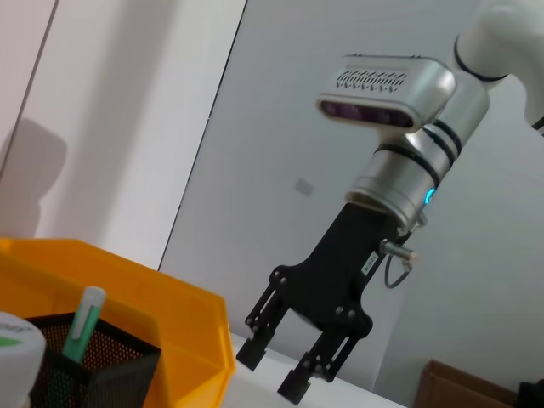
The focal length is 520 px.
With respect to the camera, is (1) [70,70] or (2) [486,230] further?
(2) [486,230]

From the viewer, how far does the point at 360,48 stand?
85.8 centimetres

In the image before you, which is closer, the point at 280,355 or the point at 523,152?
the point at 280,355

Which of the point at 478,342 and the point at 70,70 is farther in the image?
the point at 478,342

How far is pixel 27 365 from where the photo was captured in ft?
0.42

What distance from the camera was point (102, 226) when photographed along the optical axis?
702 mm

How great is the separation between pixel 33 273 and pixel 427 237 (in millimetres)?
2495

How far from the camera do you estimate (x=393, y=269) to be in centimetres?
82.4

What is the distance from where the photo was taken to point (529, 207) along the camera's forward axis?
2.58 metres

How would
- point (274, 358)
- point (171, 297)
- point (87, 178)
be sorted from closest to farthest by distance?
point (171, 297) → point (87, 178) → point (274, 358)

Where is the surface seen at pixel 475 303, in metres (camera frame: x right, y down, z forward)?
(1.054, 0.487, 2.635)

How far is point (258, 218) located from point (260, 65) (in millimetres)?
263

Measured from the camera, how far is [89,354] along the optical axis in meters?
0.37

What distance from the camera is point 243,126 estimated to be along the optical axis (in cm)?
89.2

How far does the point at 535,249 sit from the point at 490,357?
22.95 inches

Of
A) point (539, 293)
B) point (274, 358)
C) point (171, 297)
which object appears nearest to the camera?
point (171, 297)

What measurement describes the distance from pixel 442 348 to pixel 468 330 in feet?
0.53

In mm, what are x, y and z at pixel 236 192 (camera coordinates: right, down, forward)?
(-51, -24, 886)

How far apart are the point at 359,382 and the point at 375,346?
6.3 centimetres

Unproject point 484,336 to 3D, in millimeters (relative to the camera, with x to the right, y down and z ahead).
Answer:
(1092, 651, 2624)

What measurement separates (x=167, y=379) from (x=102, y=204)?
36.7cm

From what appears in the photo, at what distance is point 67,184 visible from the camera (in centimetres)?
60.7

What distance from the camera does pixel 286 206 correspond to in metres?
0.86
